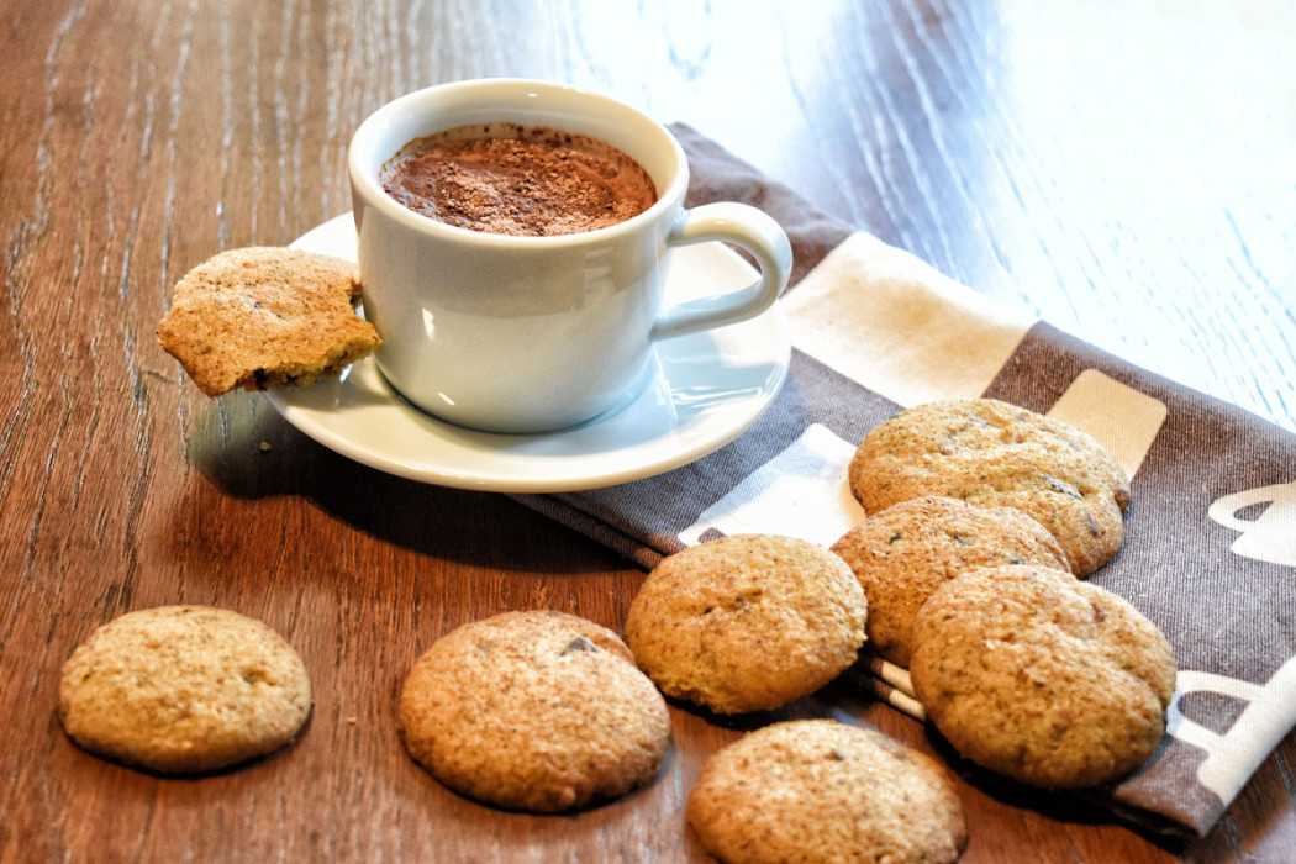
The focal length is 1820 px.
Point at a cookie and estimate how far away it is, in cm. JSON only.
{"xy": [1000, 472], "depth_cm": 45.6}
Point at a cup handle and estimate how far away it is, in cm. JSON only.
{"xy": [743, 236], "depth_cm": 45.6}
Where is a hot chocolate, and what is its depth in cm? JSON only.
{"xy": [519, 180], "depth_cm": 46.6}
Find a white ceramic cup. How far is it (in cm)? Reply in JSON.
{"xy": [538, 289], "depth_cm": 43.0}
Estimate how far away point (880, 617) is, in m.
0.422
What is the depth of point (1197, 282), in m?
0.586
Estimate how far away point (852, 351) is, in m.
0.527
